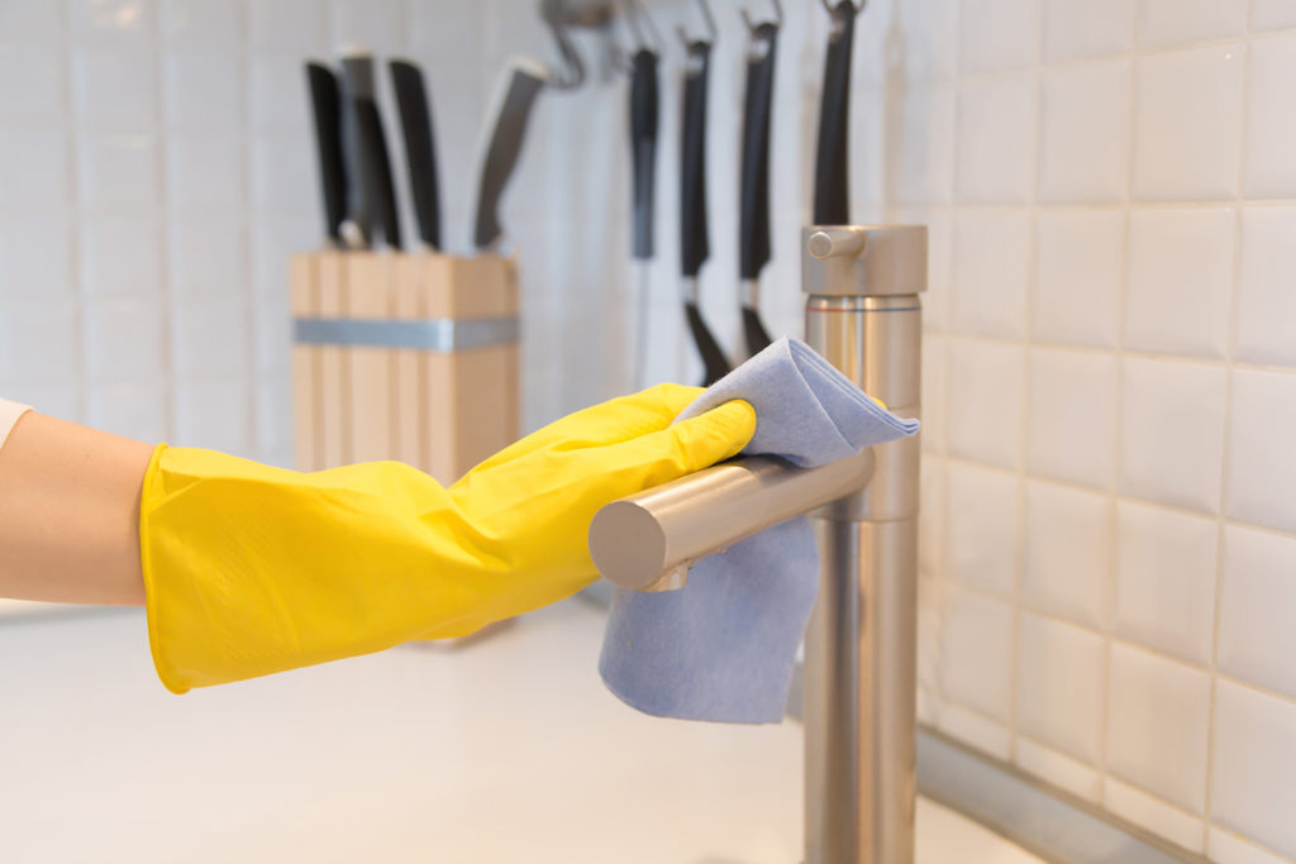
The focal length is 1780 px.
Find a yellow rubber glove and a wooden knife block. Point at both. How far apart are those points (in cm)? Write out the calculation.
Yellow rubber glove: pixel (394, 540), depth ≈ 66.2 cm
Wooden knife block: pixel (403, 361), depth ≈ 120.3 cm
Difference across the image ≈ 11.3 cm
Depth difference = 120.3 − 66.2 = 54.1 cm
Straight-line distance = √(difference across the image² + depth difference²) = √(11.3² + 54.1²) = 55.3 cm
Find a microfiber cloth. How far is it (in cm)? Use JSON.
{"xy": [754, 574], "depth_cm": 74.8}
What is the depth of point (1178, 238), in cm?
83.4
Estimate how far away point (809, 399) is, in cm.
68.3
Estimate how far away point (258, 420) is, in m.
1.383
